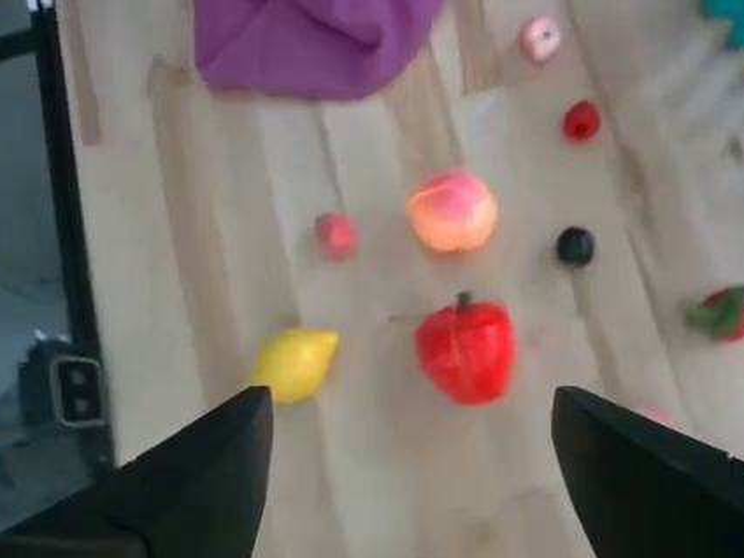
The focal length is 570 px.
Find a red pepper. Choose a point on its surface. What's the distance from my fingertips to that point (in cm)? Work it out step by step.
Where the fingertips would meet: pixel (430, 410), depth ≈ 10.9 cm
Red pepper: pixel (465, 348), depth ≈ 32.1 cm
Ahead = object depth − fingertip depth = 32.1 − 10.9 = 21.2 cm
Right of the fingertips ≈ 4.1 cm
Down from the fingertips ≈ 0.1 cm
Total distance = √(ahead² + right² + down²) = √(21.2² + 4.1² + 0.1²) = 21.6 cm
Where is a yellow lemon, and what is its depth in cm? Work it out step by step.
Position in the image: (297, 365)
Edge pixels: (280, 402), (305, 327)
Size in the image = √((305 − 280)² + (402 − 327)²) = 79 px
Real size ≈ 4.8 cm
Depth = focal length × real size ÷ size in the image = 570 × 4.8 ÷ 79 = 34.6 cm
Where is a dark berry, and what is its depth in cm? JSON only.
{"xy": [572, 244], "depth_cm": 35.3}
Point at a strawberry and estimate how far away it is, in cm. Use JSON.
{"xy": [729, 314], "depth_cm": 32.5}
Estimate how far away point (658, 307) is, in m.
0.359
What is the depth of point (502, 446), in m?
0.355
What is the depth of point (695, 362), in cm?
35.1
